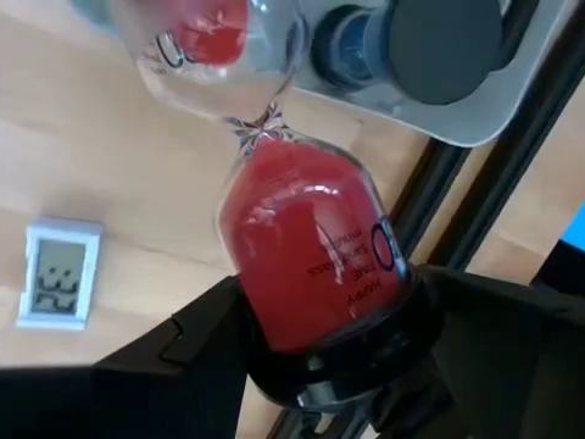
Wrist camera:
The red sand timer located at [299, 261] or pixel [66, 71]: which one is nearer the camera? the red sand timer located at [299, 261]
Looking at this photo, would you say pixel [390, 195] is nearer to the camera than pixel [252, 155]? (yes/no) no
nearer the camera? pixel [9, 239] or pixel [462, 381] pixel [462, 381]
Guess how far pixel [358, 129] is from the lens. around 253mm
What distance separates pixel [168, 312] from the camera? around 265mm
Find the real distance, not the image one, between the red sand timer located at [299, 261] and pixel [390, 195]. around 211mm
